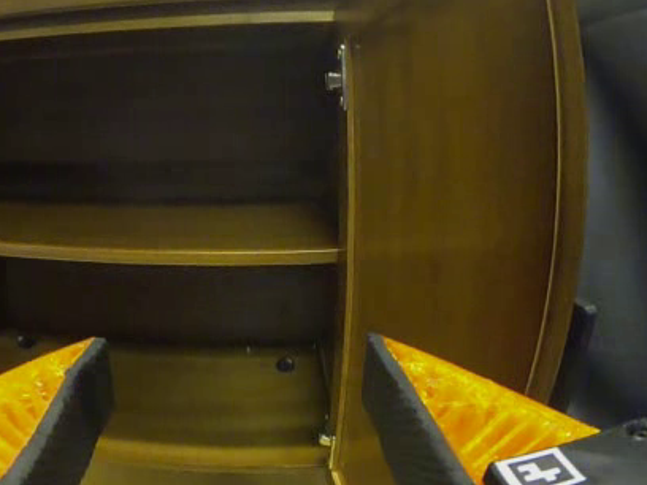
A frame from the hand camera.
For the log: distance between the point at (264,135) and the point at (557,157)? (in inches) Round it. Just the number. 29
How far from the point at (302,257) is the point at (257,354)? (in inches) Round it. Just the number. 19
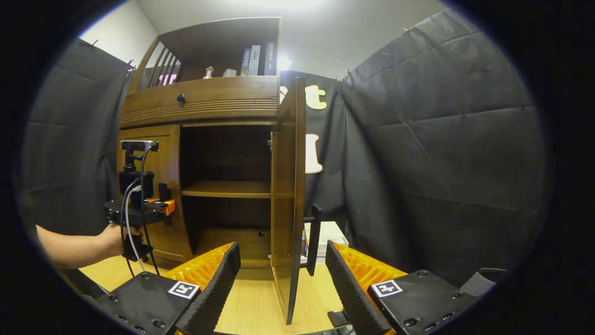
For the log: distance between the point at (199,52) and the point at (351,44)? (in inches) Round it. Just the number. 46
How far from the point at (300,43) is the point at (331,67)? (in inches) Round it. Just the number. 16
